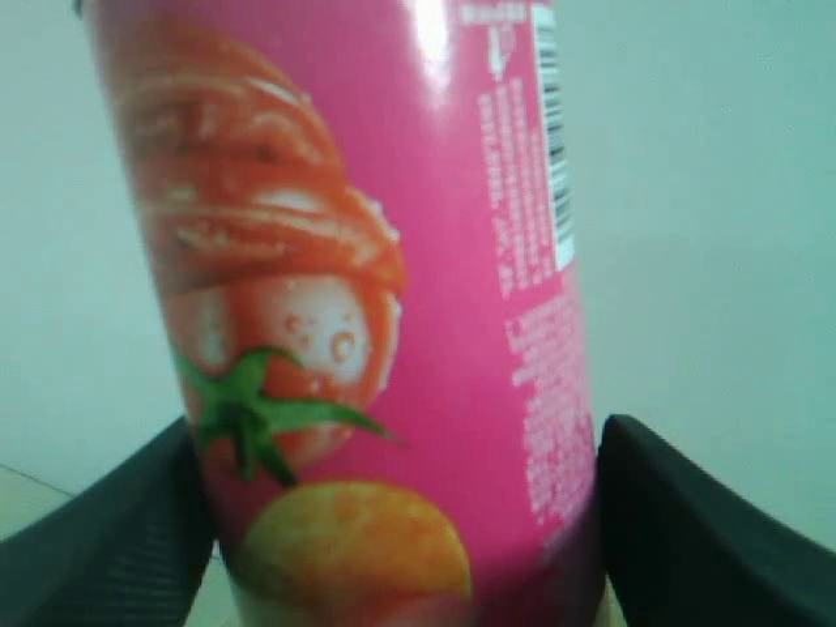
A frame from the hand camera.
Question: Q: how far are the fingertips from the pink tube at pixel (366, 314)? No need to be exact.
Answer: 5 centimeters

